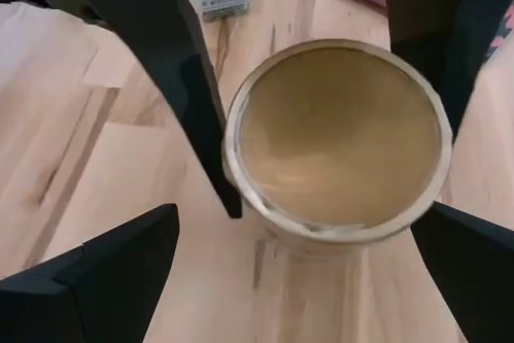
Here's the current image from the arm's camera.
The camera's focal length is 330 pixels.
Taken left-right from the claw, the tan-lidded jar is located 0.012 metres to the right.
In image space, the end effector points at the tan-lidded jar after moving up.
